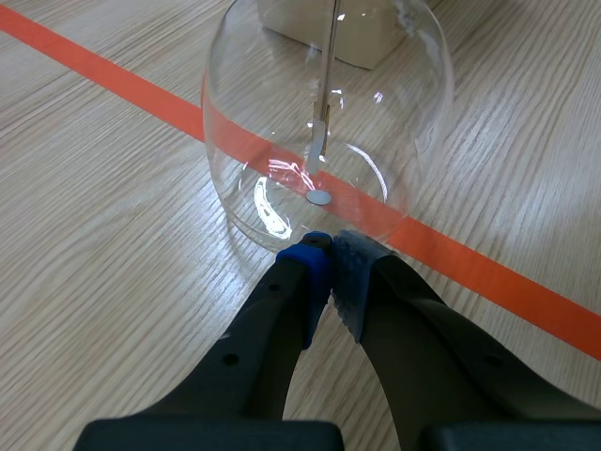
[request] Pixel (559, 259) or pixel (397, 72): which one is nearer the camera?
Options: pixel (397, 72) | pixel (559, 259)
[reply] pixel (559, 259)
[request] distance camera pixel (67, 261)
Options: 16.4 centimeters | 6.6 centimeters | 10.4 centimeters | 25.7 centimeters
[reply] 16.4 centimeters
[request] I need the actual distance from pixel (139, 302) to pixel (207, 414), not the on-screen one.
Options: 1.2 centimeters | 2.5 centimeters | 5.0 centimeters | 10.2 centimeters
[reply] 10.2 centimeters
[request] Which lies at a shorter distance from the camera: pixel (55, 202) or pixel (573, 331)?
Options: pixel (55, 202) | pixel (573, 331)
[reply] pixel (573, 331)
